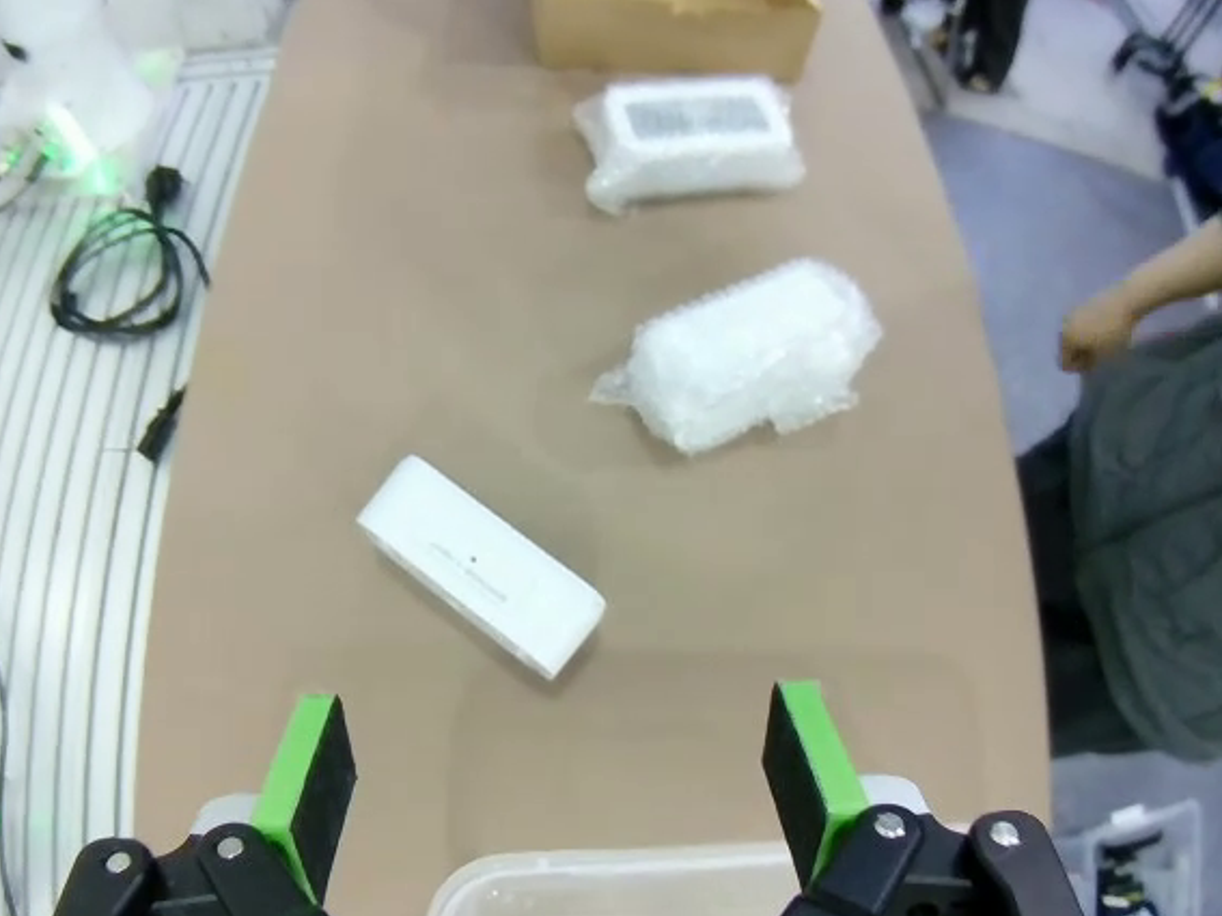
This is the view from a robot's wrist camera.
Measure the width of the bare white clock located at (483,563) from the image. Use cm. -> ~5 cm.
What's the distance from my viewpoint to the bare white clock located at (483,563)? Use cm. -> ~40 cm.
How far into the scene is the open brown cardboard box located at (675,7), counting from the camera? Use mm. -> ~558 mm.
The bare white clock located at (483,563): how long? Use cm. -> ~13 cm.
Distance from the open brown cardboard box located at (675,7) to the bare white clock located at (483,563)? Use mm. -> ~482 mm.
